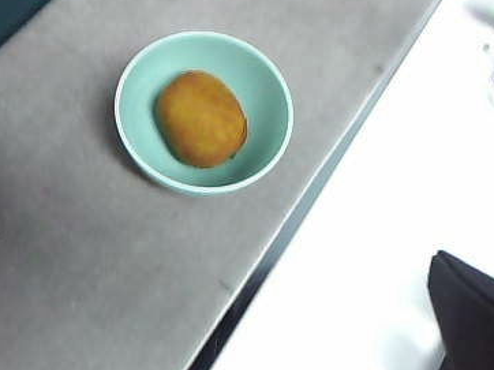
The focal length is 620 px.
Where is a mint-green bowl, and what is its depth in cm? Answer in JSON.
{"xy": [217, 53], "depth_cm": 44.6}
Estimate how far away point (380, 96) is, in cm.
49.6
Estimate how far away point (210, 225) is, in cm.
43.2
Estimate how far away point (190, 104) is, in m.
0.424
